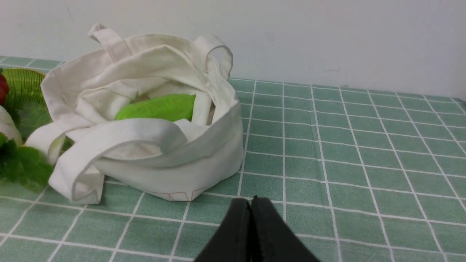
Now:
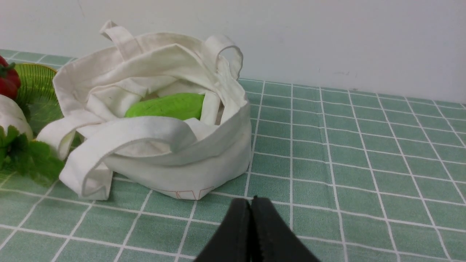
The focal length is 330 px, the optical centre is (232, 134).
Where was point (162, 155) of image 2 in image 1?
[153, 157]
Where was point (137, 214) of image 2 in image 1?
[130, 217]
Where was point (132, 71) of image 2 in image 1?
[122, 73]
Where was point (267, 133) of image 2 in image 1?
[259, 132]
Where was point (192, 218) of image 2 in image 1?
[185, 219]
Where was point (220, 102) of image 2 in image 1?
[211, 103]
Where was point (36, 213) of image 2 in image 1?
[27, 219]
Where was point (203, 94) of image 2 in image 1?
[194, 94]
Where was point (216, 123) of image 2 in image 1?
[207, 123]
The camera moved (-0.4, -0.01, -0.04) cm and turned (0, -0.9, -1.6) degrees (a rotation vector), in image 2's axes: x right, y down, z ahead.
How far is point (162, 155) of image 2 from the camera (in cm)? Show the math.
Match in image 1: (153, 157)
Lens distortion: small
With the camera's turn undone = (153, 157) rotated by (0, 0.9, 1.6) degrees = (158, 155)
Disparity in x = 158 - 162 = -4 px, too small to triangulate
Estimated depth ≈ 28.4 cm
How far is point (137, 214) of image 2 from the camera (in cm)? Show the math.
Match in image 1: (130, 217)
Lens distortion: small
With the camera's turn undone = (130, 217) rotated by (0, 0.9, 1.6) degrees = (133, 214)
Disparity in x = 133 - 137 = -4 px, too small to triangulate
Estimated depth ≈ 32.4 cm
